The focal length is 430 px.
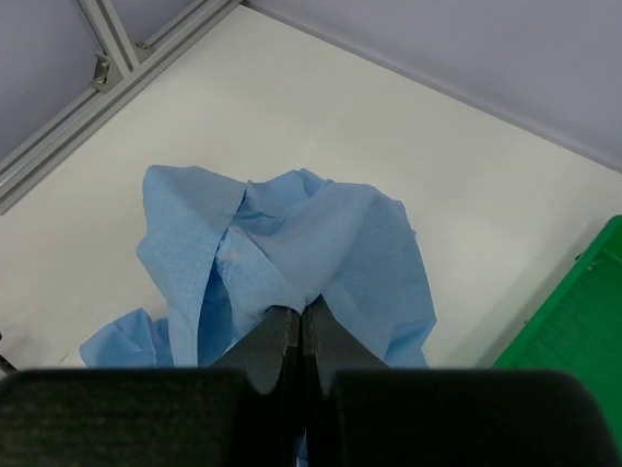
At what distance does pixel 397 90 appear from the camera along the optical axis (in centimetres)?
72.5

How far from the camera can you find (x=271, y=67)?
0.752 m

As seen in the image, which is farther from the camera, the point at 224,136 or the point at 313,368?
the point at 224,136

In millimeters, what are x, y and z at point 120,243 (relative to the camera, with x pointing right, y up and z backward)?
(-266, -14, -591)

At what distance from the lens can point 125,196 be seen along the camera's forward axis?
628 millimetres

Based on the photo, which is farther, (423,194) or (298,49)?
(298,49)

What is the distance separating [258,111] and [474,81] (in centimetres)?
35.7

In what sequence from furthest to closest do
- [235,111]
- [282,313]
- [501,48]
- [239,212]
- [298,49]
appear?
[298,49] → [235,111] → [501,48] → [239,212] → [282,313]

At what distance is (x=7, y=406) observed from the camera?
32 mm

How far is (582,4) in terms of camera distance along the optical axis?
0.530 meters

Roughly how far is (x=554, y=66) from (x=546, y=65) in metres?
0.012

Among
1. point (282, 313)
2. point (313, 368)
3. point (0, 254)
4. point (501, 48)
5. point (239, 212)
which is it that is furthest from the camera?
point (501, 48)

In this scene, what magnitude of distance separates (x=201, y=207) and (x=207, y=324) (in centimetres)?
4.8

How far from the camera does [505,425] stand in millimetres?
30

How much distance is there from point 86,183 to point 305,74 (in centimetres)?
39.8

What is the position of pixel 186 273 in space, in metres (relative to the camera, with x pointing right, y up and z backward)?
(-0.049, -0.016, -0.169)

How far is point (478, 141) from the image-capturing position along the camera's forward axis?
0.673 metres

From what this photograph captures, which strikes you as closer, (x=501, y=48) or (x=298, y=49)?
(x=501, y=48)

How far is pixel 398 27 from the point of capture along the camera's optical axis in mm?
707

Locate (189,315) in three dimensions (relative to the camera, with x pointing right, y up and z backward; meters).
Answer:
(-0.046, -0.031, -0.162)

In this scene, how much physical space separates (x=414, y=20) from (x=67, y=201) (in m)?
0.601

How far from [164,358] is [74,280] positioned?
0.613ft

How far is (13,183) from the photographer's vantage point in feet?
2.004
